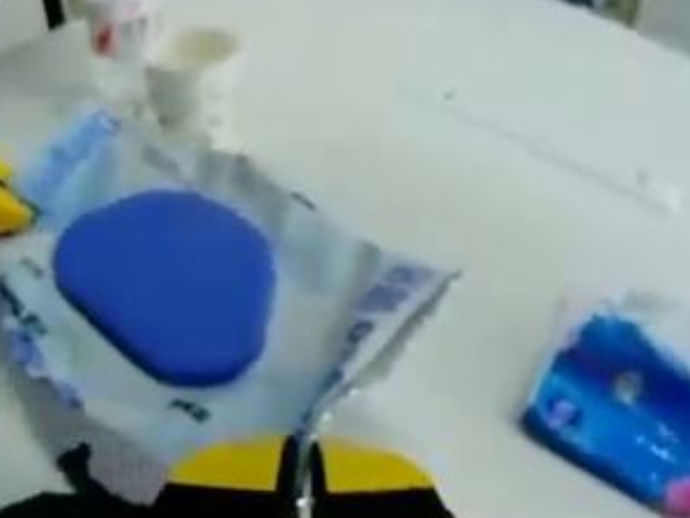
The estimated depth of the spot at (626, 61) from the camera is sixty centimetres.
The spot at (293, 125) is farther from the camera than the spot at (619, 399) by sixteen centimetres.
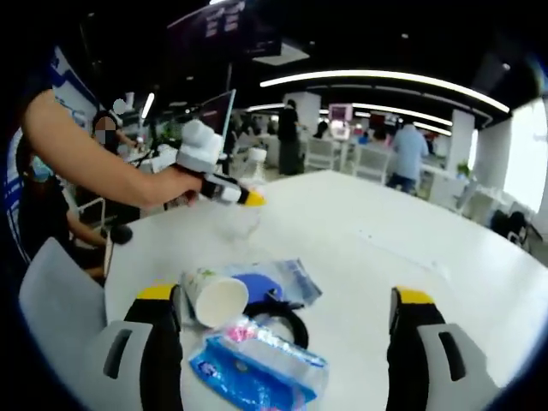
The estimated depth of the spot at (359, 141) from the camera is four hundred forty-two centimetres.
The spot at (384, 110) is farther from the camera than the spot at (175, 273) by four hundred two centimetres.
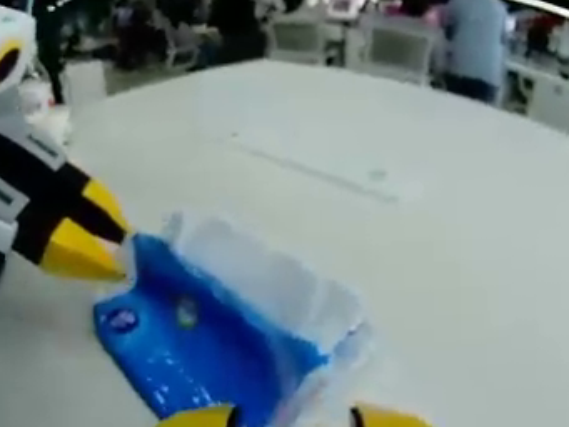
The estimated depth of the spot at (414, 224) from the camera is twenty-eight centimetres.
The spot at (324, 44) is farther from the camera than the spot at (409, 20) by fifty-eight centimetres.
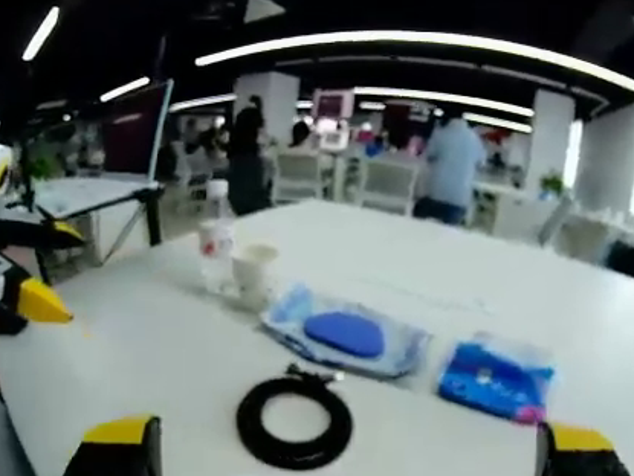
The estimated depth of the spot at (448, 235) from the camera is ninety-three centimetres.
The spot at (278, 102) is farther from the camera than the spot at (257, 34) by one hundred seventeen centimetres.
